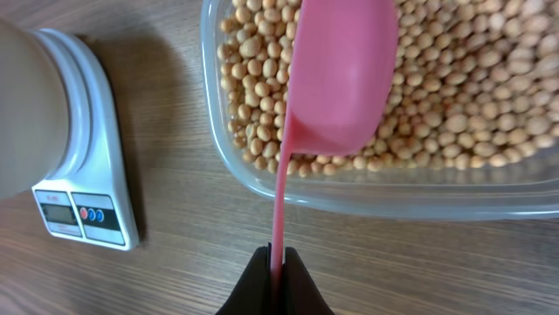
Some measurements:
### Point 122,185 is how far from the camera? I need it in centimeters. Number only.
26.9

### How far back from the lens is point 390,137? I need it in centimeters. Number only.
13.1

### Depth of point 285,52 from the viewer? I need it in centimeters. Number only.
12.5

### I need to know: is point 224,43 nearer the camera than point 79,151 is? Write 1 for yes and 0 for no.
1

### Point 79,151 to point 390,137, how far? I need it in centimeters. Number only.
26.0

